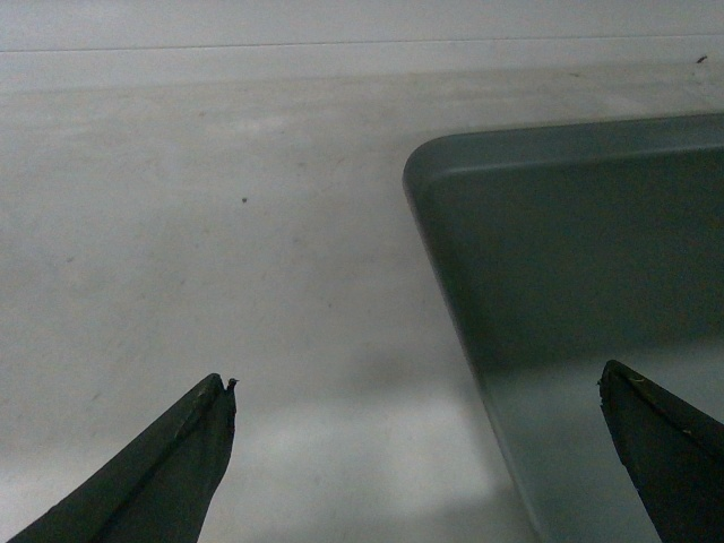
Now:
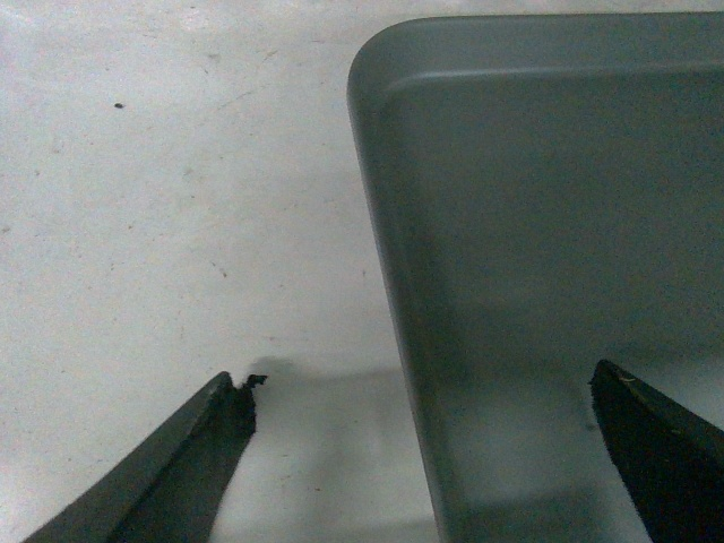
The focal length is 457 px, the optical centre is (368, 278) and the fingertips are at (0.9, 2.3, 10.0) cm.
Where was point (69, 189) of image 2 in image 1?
[219, 255]
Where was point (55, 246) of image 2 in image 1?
[216, 291]
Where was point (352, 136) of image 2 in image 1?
[409, 209]
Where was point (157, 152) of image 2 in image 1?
[274, 228]
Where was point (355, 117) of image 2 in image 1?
[410, 196]
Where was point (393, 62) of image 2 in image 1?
[431, 163]
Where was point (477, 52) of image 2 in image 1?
[485, 154]
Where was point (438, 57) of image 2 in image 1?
[460, 158]
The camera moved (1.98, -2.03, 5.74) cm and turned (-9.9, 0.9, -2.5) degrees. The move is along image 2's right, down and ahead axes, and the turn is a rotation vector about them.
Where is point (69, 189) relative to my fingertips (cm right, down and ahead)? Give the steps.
Match in image 1: (219, 255)
Lens distortion: small
With the camera's turn undone = (219, 255) rotated by (9.9, -0.9, 2.5) degrees = (210, 167)
Disparity in x = 210 - 69 = 141 px
Pixels from centre = 210 - 368 = -158 px
Depth = (focal length · move right - pixels from centre · move ahead) / disparity = (457 · 1.98 - (-158) · 5.74) / 141 = (904.86 - (-906.92)) / 141 = 1811.78 / 141 = 12.8 cm
Right of the camera = (x - centre x) · depth / focal length = (69 - 368) · 12.8 / 457 = -8.4 cm
Down from the camera = (y - centre y) · depth / focal length = (189 - 278) · 12.8 / 457 = -2.5 cm
From the fingertips = (right, down, depth) - fingertips = (-8.4, -2.5, 12.8) - (0.9, 2.3, 10.0) = (-9.3, -4.8, 2.8) cm
Would the fingertips close on that exact spot? no
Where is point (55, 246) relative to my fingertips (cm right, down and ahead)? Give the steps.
Match in image 1: (216, 291)
Lens distortion: small
With the camera's turn undone = (216, 291) rotated by (9.9, -0.9, 2.5) degrees = (207, 204)
Disparity in x = 207 - 55 = 152 px
Pixels from centre = 207 - 368 = -161 px
Depth = (focal length · move right - pixels from centre · move ahead) / disparity = (457 · 1.98 - (-161) · 5.74) / 152 = (904.86 - (-924.14)) / 152 = 1829 / 152 = 12.0 cm
Right of the camera = (x - centre x) · depth / focal length = (55 - 368) · 12.0 / 457 = -8.2 cm
Down from the camera = (y - centre y) · depth / focal length = (246 - 278) · 12.0 / 457 = -0.8 cm
From the fingertips = (right, down, depth) - fingertips = (-8.2, -0.8, 12.0) - (0.9, 2.3, 10.0) = (-9.1, -3.1, 2.0) cm
Would the fingertips close on that exact spot? no
